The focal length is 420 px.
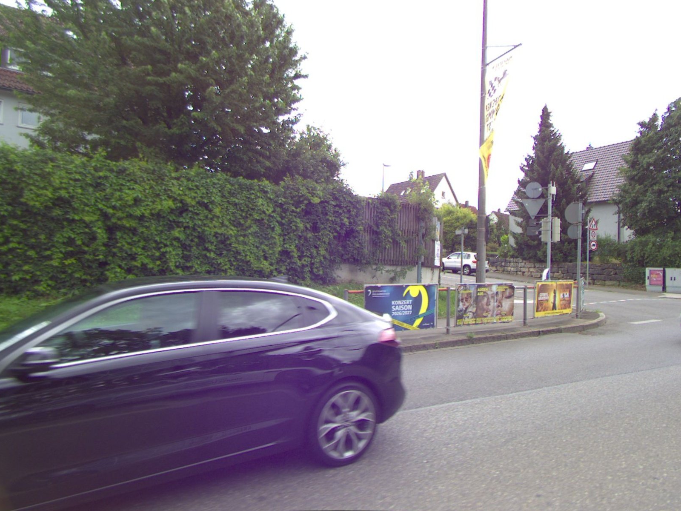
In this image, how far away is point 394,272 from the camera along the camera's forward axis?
13550 millimetres

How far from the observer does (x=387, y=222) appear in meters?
13.6

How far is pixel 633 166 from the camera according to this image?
1106 inches

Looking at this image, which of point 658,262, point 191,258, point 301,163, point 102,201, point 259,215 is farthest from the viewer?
point 658,262

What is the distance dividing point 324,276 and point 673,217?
83.4ft

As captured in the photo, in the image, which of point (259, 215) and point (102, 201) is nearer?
point (102, 201)

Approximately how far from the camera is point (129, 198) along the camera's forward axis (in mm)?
9322

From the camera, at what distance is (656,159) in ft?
87.9

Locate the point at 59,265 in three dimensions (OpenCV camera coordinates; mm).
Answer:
(-5843, 205, 8737)

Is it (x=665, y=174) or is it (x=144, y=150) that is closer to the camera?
(x=144, y=150)

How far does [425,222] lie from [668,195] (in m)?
20.3

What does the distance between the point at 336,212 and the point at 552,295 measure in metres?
6.30

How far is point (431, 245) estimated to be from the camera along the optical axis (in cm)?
1644

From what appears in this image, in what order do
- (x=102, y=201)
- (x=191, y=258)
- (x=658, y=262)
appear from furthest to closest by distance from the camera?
(x=658, y=262), (x=191, y=258), (x=102, y=201)

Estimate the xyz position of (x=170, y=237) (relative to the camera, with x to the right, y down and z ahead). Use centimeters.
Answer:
(-397, -41, 981)

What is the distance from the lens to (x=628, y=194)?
2732 centimetres

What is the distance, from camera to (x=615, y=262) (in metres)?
27.4

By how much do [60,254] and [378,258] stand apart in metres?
8.53

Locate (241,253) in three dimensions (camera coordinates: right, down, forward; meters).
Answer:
(-2.52, -0.05, 10.69)

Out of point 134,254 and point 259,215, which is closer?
point 134,254

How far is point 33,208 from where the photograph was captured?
27.3 ft

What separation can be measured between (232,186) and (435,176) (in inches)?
2073

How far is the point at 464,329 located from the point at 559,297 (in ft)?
12.9
